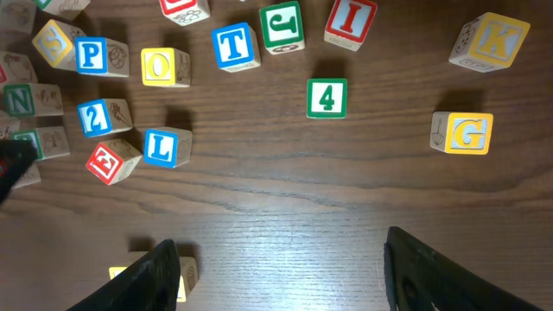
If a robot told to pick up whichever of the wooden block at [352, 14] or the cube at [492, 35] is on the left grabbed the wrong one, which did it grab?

The cube.

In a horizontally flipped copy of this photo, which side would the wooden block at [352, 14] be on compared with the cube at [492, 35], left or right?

Right.

